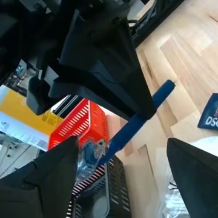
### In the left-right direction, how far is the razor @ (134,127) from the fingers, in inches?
Right: 0.4 inches

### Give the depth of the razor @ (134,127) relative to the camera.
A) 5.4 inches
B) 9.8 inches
A

